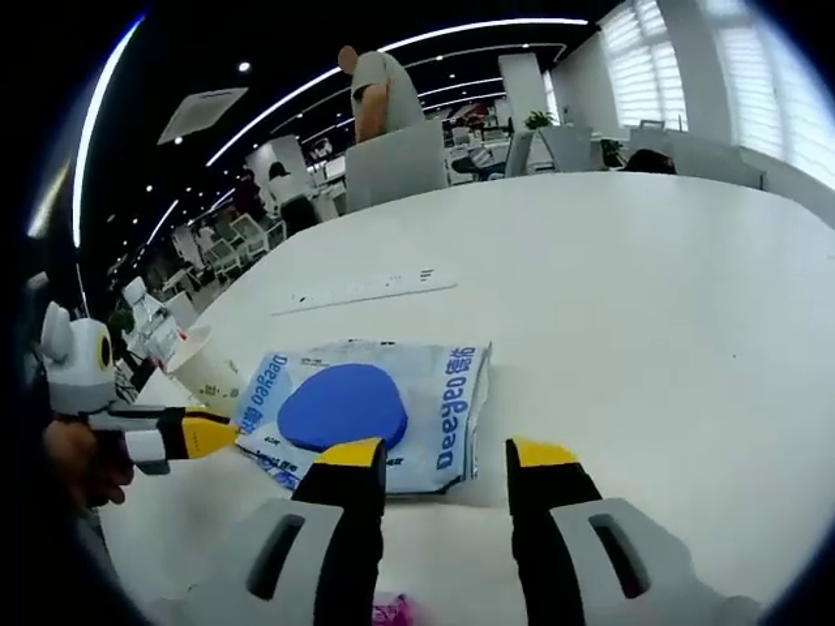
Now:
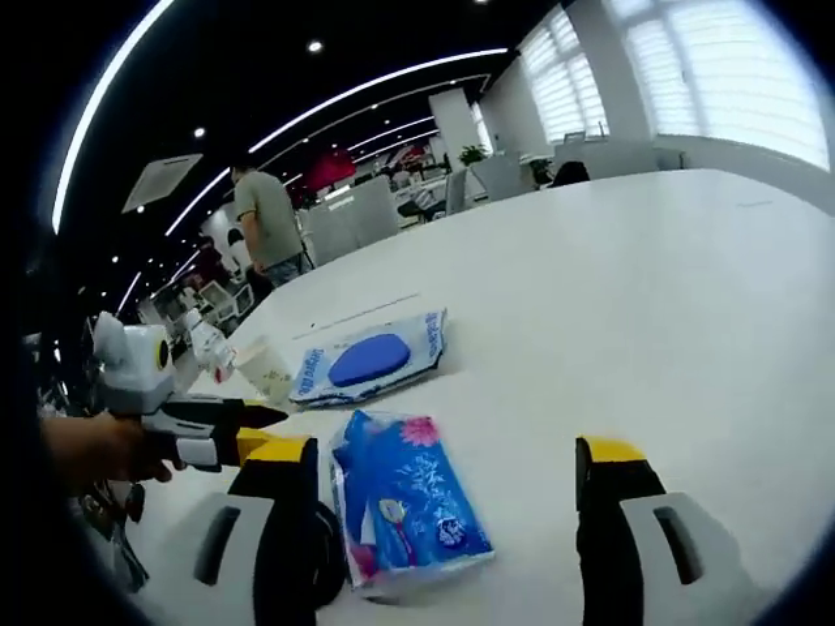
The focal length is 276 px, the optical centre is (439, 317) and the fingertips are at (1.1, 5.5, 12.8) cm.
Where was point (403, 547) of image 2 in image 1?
out of view
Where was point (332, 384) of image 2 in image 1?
[279, 434]
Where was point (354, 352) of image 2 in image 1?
[320, 386]
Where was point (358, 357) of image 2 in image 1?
[323, 399]
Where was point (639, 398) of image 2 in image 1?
out of view
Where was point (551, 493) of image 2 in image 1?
out of view
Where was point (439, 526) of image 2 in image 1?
out of view
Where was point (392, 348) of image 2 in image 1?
[378, 402]
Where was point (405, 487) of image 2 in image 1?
out of view
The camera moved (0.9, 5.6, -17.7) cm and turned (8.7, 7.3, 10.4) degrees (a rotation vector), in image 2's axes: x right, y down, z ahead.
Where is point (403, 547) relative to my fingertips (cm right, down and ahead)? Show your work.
Match in image 1: out of view, so can't triangulate
Estimated depth: about 11.7 cm
Right of the camera: about -2.1 cm
Down from the camera: about 13.4 cm
Offset = (right, down, depth) - fingertips = (-2.1, 13.4, 11.7) - (1.1, 5.5, 12.8) = (-3.2, 7.9, -1.1) cm
Between the fingers? no
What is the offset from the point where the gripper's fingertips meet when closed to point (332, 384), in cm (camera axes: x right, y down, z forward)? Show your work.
Match in image 1: (279, 434)
Lens distortion: too large to triangulate
Estimated depth: about 32.6 cm
Right of the camera: about -13.8 cm
Down from the camera: about 8.5 cm
Offset = (right, down, depth) - fingertips = (-13.8, 8.5, 32.6) - (1.1, 5.5, 12.8) = (-14.9, 3.0, 19.8) cm
Between the fingers? no
